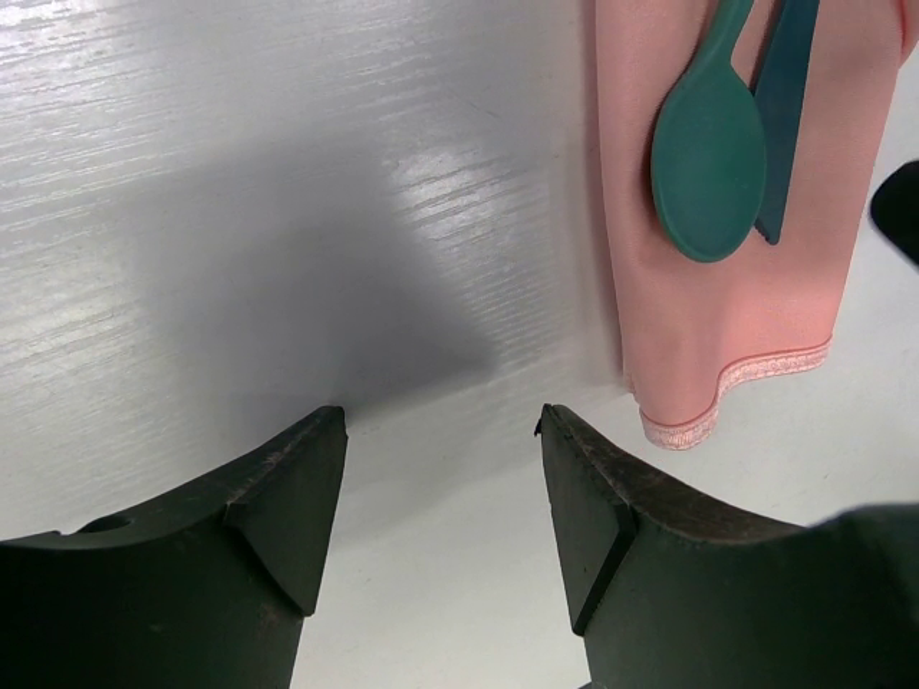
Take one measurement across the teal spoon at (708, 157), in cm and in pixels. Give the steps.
Actual span ≈ 5.3 cm
Endpoints: (708, 32), (708, 261)
Span in the image = 261 - 32 = 229 px
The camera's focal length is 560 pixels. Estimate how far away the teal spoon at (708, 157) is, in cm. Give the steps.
Depth = focal length · actual span / span in the image = 560 · 5.3 / 229 = 13.0 cm
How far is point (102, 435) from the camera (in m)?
0.130
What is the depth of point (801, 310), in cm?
17.9
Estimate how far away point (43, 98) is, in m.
0.096
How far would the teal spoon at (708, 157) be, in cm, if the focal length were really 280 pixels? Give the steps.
Depth = focal length · actual span / span in the image = 280 · 5.3 / 229 = 6.5 cm
